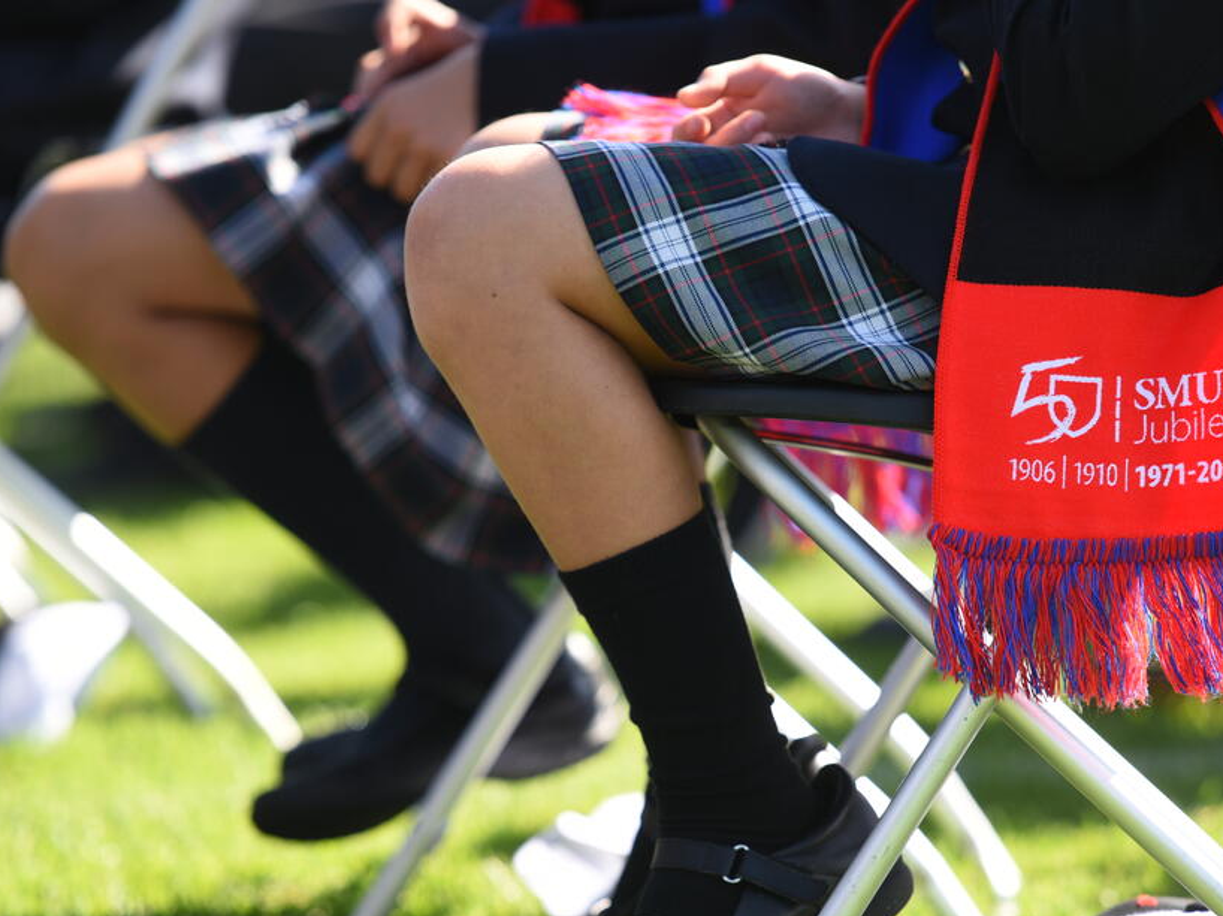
Between the tartan kilt at (x=347, y=320) and the black knee sock at (x=691, y=728), how far is it (metres)? Format: JSON
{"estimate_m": 0.51}
Can you tell me which is farther away, the tartan kilt at (x=347, y=320) or the black knee sock at (x=691, y=728)? Format: JSON
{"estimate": "tartan kilt"}
